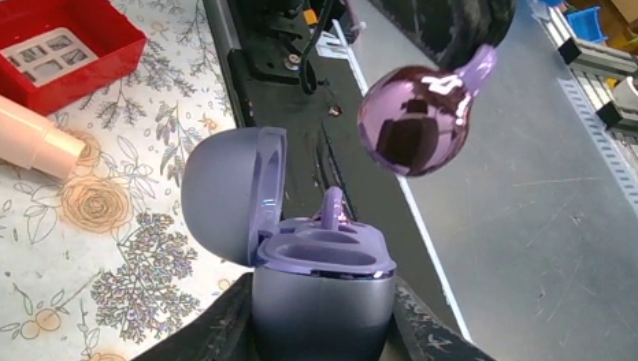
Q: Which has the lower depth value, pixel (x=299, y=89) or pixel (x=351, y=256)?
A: pixel (x=351, y=256)
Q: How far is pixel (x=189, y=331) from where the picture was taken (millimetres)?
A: 101
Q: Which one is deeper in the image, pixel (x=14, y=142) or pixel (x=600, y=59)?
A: pixel (x=600, y=59)
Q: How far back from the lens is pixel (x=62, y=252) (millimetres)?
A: 327
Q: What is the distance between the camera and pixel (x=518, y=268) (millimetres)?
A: 503
